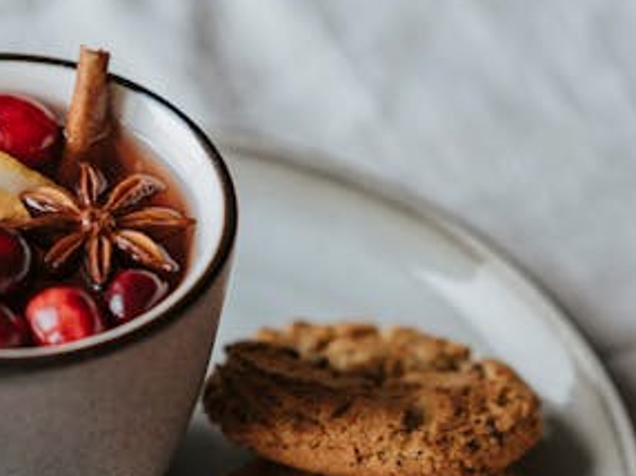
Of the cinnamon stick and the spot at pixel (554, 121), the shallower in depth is the cinnamon stick.
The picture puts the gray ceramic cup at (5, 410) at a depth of 514 mm.
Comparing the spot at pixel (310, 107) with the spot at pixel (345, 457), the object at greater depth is the spot at pixel (310, 107).
